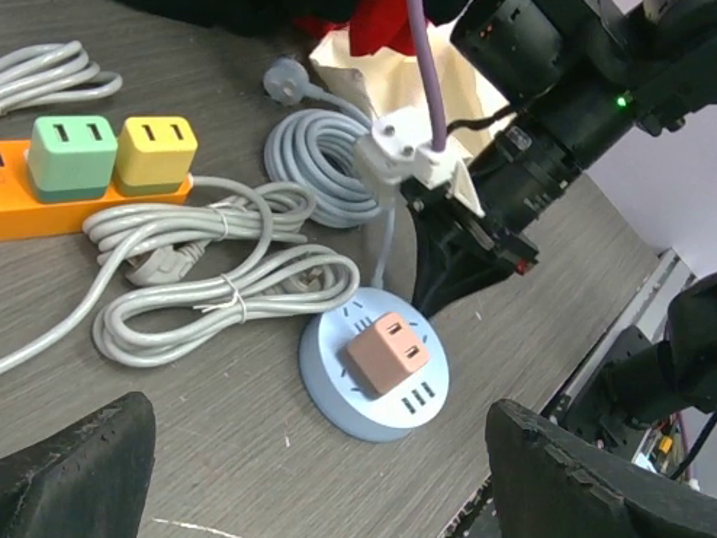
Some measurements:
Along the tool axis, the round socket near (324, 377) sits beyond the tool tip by 0.153 m.
